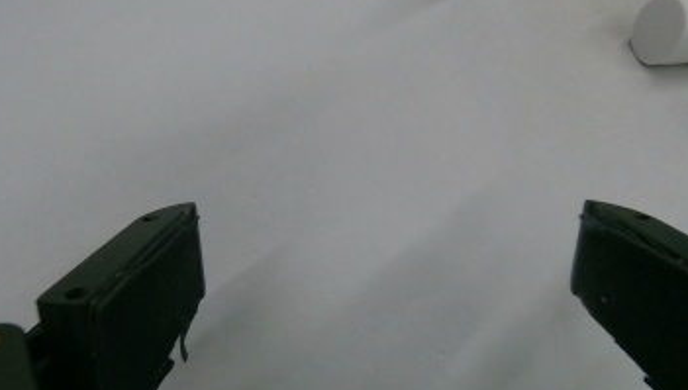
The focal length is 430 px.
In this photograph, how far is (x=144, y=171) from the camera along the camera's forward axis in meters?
0.13

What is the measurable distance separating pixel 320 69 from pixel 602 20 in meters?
0.13

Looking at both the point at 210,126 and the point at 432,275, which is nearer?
the point at 432,275

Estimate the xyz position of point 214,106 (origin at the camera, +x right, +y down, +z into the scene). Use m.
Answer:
(-0.045, -0.031, 0.148)

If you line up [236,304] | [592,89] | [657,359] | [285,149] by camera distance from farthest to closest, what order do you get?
1. [592,89]
2. [285,149]
3. [236,304]
4. [657,359]

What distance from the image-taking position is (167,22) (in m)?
0.17

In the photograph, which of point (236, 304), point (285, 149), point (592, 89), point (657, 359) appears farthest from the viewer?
point (592, 89)

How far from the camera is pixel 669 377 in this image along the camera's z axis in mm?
66

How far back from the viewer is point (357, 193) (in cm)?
13.4

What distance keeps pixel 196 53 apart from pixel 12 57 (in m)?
0.07

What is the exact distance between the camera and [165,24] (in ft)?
0.55

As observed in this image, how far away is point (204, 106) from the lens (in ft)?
0.49

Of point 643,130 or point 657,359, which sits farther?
point 643,130

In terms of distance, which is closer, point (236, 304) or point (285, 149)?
point (236, 304)

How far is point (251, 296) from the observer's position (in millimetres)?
116

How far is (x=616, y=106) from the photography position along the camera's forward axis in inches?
6.22

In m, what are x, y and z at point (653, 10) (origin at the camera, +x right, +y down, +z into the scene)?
(0.118, -0.070, 0.162)

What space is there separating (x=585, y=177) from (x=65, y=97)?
180 mm

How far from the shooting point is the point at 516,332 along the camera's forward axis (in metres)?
0.11

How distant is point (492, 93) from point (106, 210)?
0.14 meters

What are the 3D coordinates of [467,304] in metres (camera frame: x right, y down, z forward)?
(0.034, 0.030, 0.118)

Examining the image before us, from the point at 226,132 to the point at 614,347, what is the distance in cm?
13.2
